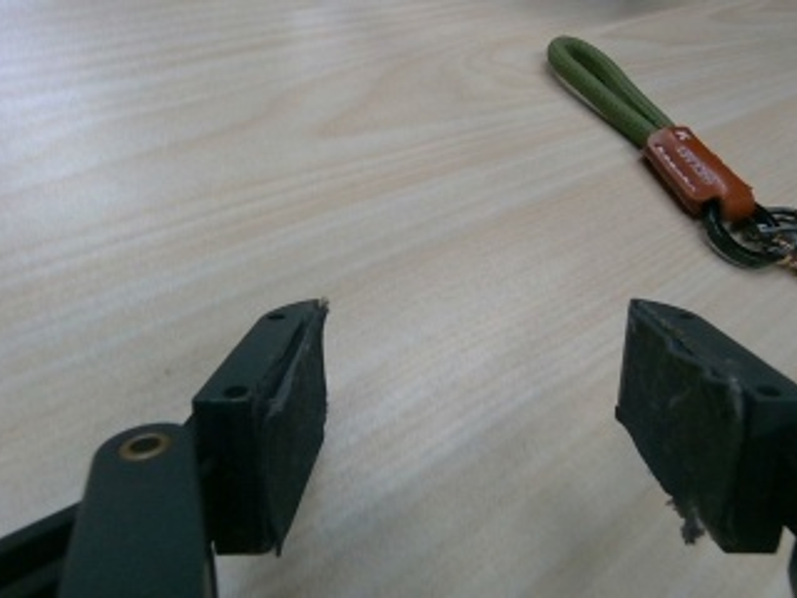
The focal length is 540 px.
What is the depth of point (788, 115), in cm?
23.9
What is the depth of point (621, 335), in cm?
14.3
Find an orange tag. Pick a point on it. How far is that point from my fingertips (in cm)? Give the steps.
Where the fingertips would meet: at (477, 335), depth: about 11.4 cm
Orange tag: at (701, 180), depth: about 17.4 cm
Forward = object depth - fingertip depth = 17.4 - 11.4 = 6.0 cm
Right of the fingertips: about 7.8 cm
Down from the fingertips: about -4.6 cm
Distance = sqrt(forward^2 + right^2 + down^2) = sqrt(6.0^2 + 7.8^2 + (-4.6)^2) = 10.9 cm
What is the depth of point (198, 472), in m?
0.061
